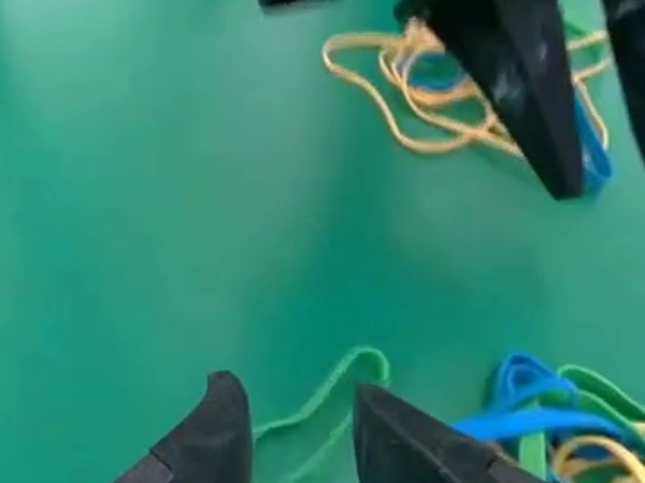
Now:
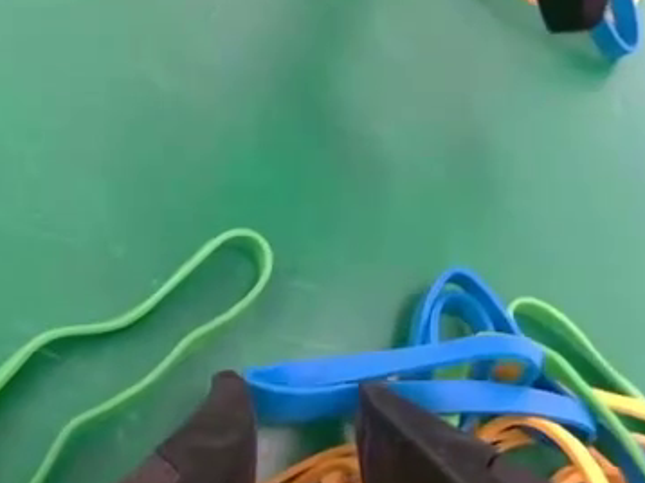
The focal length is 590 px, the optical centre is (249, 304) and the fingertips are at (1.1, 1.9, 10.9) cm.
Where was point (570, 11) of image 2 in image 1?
[558, 184]
